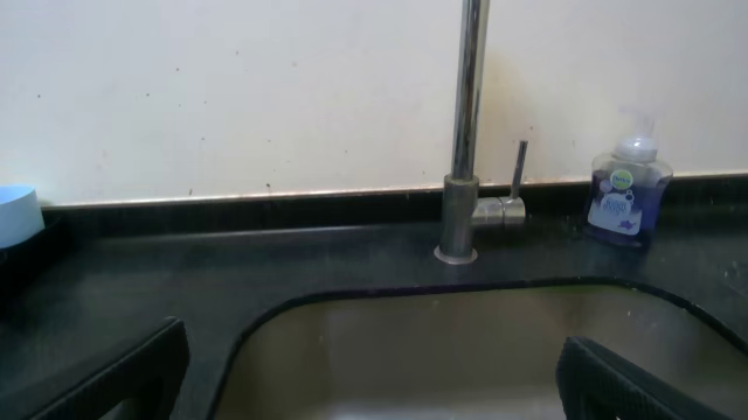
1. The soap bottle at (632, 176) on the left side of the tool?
no
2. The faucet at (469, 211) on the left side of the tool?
no
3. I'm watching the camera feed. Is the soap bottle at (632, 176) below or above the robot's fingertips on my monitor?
above
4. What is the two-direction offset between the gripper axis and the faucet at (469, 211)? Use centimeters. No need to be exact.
right 10cm, down 11cm
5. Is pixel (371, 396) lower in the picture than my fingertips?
yes
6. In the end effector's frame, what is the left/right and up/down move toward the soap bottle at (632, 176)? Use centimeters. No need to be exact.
right 28cm, down 9cm
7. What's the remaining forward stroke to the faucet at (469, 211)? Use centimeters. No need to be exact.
approx. 29cm
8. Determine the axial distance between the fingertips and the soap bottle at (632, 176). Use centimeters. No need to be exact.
approx. 33cm
